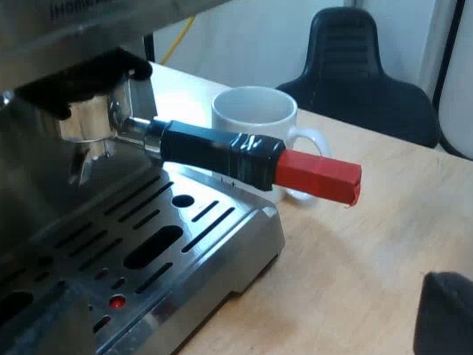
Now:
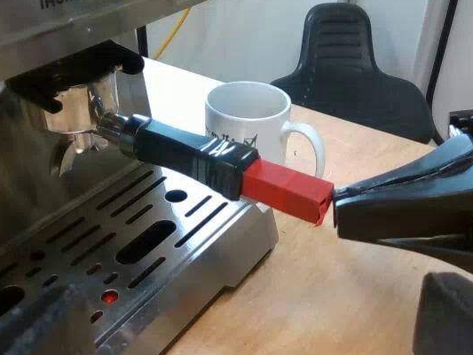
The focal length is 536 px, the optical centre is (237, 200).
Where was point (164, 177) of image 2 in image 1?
[171, 183]
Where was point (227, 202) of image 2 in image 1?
[234, 207]
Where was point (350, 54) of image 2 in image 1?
[356, 59]
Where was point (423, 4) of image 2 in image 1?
[429, 9]
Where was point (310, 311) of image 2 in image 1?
[316, 316]
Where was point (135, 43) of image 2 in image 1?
[142, 51]
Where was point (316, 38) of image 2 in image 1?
[322, 43]
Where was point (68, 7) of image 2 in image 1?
[78, 16]
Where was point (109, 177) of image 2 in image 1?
[117, 183]
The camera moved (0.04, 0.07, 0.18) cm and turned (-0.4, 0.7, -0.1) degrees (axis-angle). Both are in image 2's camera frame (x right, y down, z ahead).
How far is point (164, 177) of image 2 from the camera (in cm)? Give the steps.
Match in image 1: (171, 183)
Lens distortion: small
With the camera's turn undone = (171, 183) rotated by (0.4, -0.7, 0.1) degrees = (164, 179)
Parallax in y = 179 - 177 = 2 px, too small to triangulate
Depth by eye ≈ 46.1 cm
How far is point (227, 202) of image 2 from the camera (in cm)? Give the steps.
Match in image 1: (234, 207)
Lens distortion: small
With the camera's turn undone = (234, 207) rotated by (0.4, -0.7, 0.1) degrees = (227, 203)
Parallax in y = 203 - 202 = 1 px, too small to triangulate
Depth by eye ≈ 43.4 cm
